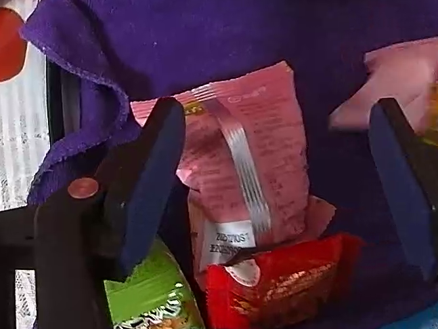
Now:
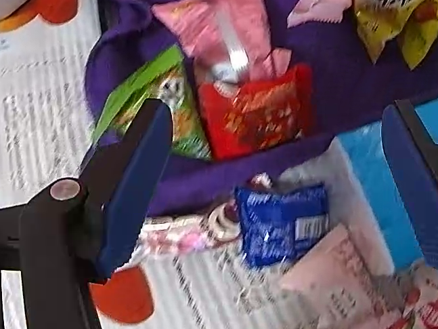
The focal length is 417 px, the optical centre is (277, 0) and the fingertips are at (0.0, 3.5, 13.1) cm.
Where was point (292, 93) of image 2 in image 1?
[330, 275]
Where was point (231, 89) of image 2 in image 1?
[246, 272]
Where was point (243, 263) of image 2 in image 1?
out of view
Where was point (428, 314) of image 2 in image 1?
out of view
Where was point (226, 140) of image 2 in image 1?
[232, 321]
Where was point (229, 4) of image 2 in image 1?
[250, 122]
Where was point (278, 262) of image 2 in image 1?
out of view
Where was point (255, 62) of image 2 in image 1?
[282, 223]
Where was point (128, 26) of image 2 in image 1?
[94, 133]
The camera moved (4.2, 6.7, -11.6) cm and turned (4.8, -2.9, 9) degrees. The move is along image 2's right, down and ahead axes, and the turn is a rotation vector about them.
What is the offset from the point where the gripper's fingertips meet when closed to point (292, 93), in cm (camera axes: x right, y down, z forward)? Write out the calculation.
Match in image 1: (330, 275)
Lens distortion: too large to triangulate
Depth by eye ≈ 25.8 cm
Right of the camera ≈ 1.0 cm
Down from the camera ≈ 5.9 cm
Offset = (right, down, depth) - fingertips = (1.0, 5.9, 25.8) - (0.0, 3.5, 13.1) = (1.0, 2.4, 12.7) cm
If I closed now, would that point be between the fingertips? no
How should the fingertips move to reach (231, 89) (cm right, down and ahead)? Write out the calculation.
Match in image 1: (246, 272)
Lens distortion: too large to triangulate
Depth by eye ≈ 24.7 cm
Right of the camera = (x - centre x) * depth / focal length = (231 - 277) * 24.7 / 417 = -2.7 cm
Down from the camera = (y - centre y) * depth / focal length = (89 - 0) * 24.7 / 417 = 5.3 cm
Offset = (right, down, depth) - fingertips = (-2.7, 5.3, 24.7) - (0.0, 3.5, 13.1) = (-2.7, 1.8, 11.6) cm
If I closed now, would that point be between the fingertips? no
